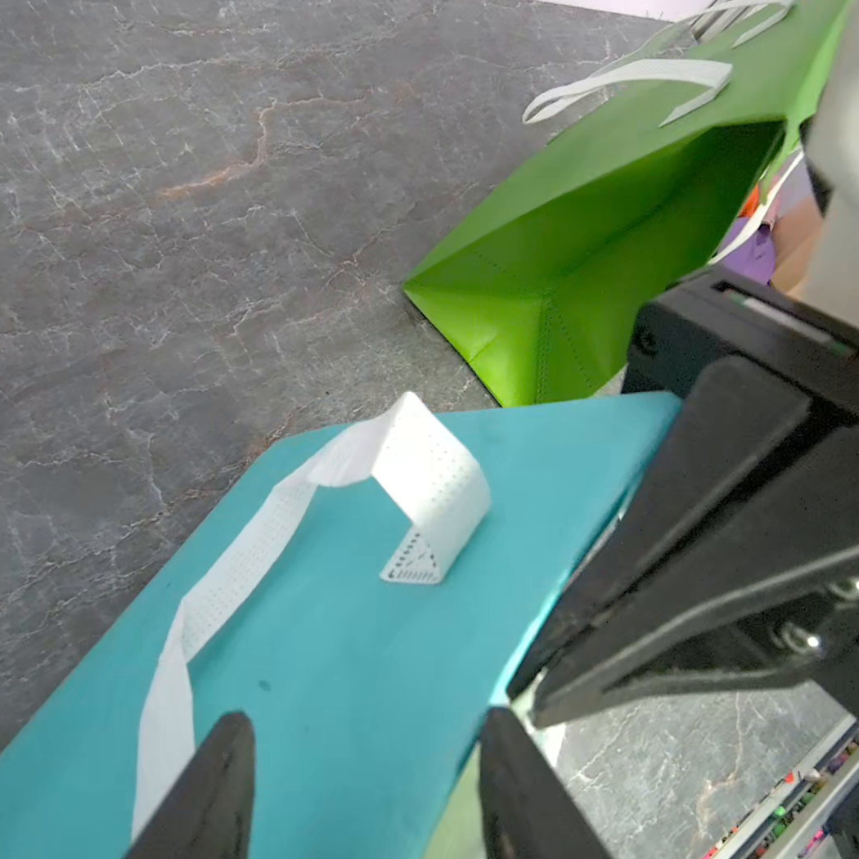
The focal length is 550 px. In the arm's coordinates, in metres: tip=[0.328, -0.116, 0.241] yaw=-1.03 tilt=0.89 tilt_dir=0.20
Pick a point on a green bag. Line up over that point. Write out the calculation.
Green bag: pixel (608, 218)
Spot straight below the gripper: (305, 721)
Gap right in the image ≈ 0.183 m
Gap up in the image ≈ 0.221 m
Image right, in the arm's axes = (cos(yaw), sin(yaw)) = (cos(-1.03), sin(-1.03)) = (0.515, -0.857)
Image up, in the arm's axes = (-sin(yaw), cos(yaw)) = (0.857, 0.515)
Move = gap right * image right + gap up * image up = 0.183 * (0.515, -0.857) + 0.221 * (0.857, 0.515) = (0.284, -0.043) m
Target = tip + move = (0.328, -0.116) + (0.284, -0.043) = (0.612, -0.159) m
Distance to move = sqrt(0.284^2 + (-0.043)^2) = 0.287 m
Lined up before moving (within 0.02 m)? 0.287 >= 0.02, so no
